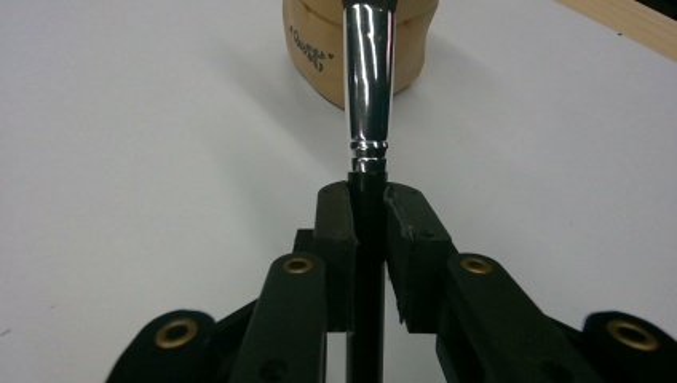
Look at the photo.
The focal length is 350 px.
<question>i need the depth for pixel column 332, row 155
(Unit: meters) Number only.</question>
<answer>0.190</answer>
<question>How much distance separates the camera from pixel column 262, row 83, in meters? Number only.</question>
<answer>0.214</answer>
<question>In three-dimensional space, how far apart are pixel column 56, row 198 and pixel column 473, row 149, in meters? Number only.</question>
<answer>0.220</answer>
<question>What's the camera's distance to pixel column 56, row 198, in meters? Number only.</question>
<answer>0.174</answer>
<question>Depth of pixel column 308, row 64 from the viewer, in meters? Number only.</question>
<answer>0.189</answer>
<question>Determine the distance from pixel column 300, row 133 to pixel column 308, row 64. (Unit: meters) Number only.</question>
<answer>0.037</answer>
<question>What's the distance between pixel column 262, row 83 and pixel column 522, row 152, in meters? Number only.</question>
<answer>0.158</answer>
